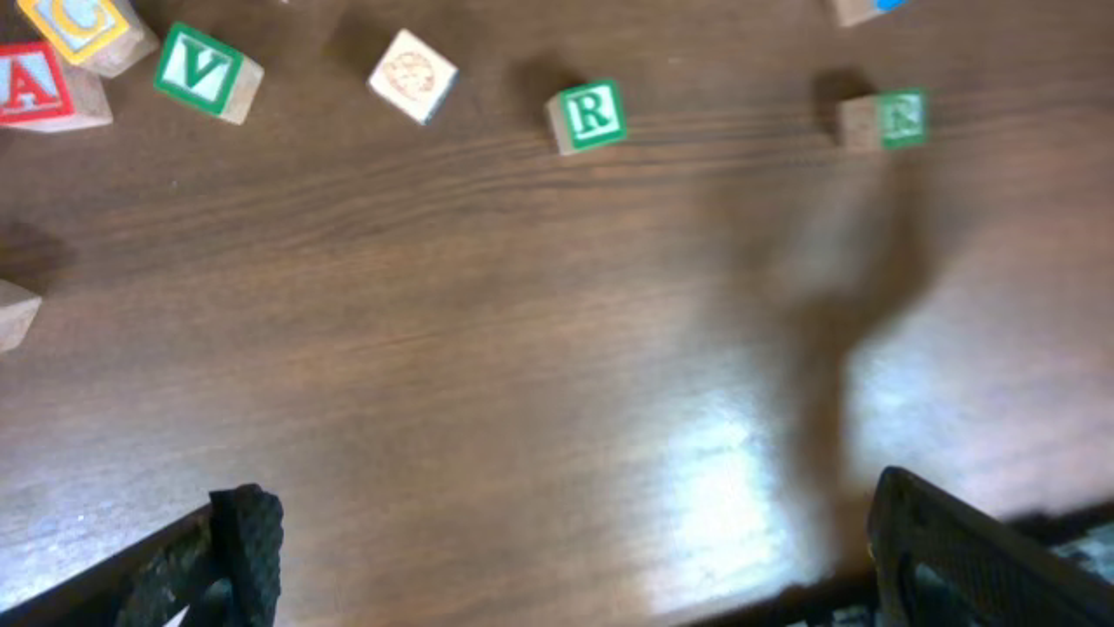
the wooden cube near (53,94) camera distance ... 23.8 cm
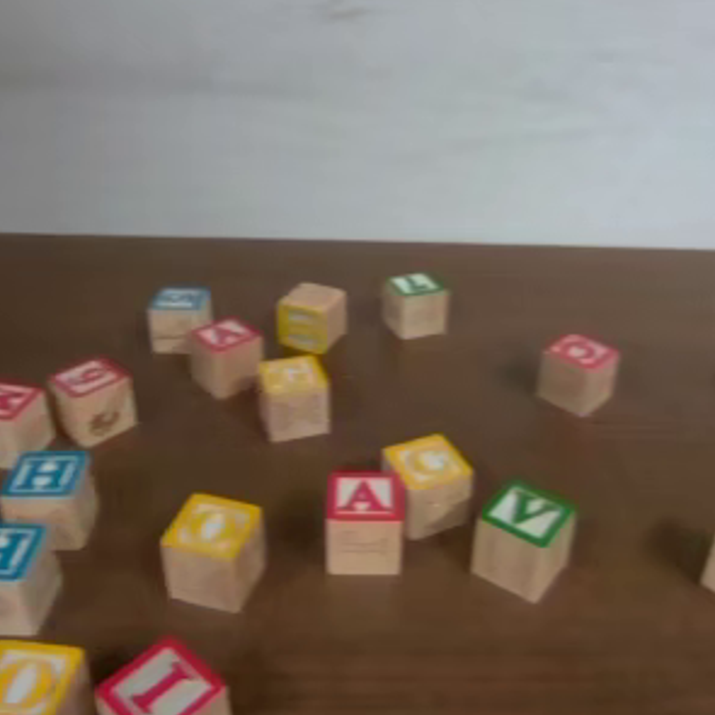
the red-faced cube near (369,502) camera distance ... 32.0 cm
